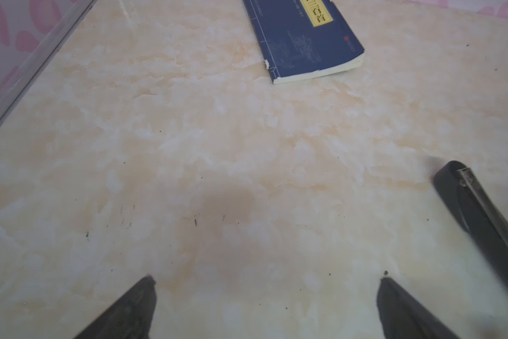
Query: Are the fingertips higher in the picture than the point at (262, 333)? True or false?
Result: true
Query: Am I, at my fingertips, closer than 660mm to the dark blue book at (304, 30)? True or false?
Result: true
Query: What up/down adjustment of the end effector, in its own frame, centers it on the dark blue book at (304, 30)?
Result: 0.091m up
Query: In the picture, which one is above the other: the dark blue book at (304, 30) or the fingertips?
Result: the dark blue book at (304, 30)
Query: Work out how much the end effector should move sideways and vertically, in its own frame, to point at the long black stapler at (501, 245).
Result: 0.216m right and 0.071m down
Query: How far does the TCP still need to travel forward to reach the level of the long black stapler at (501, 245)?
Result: 0.089m
